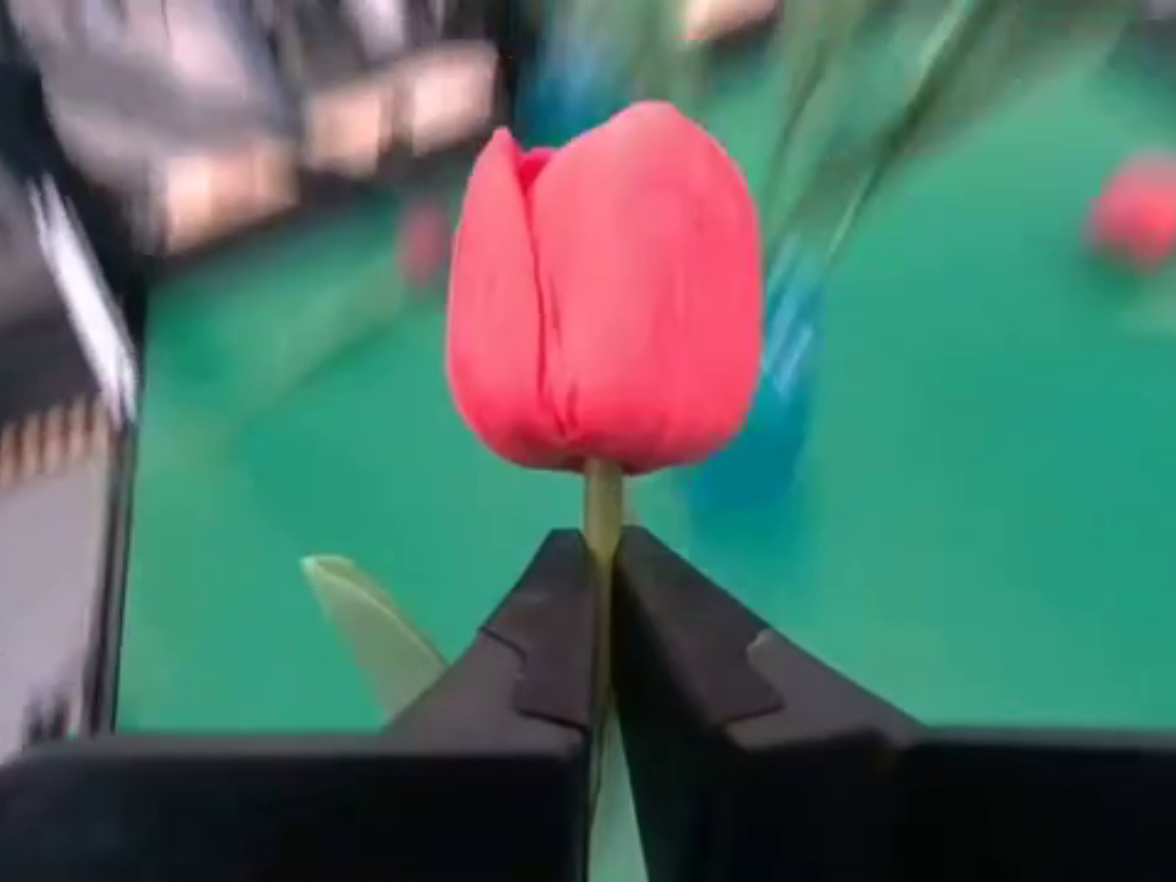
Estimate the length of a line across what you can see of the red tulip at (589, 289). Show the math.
True size ≈ 3.9 cm
Edges: (449, 289), (760, 289)
Size in pixels = 760 − 449 = 311 px
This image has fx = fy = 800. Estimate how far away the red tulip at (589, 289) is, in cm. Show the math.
Distance = focal length × true size / size in pixels = 800 × 3.9 / 311 = 10.0 cm
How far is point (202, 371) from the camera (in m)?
0.584
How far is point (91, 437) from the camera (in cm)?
57.3
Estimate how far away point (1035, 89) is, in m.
0.530
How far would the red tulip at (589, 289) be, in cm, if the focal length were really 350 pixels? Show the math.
Distance = focal length × true size / size in pixels = 350 × 3.9 / 311 = 4.4 cm
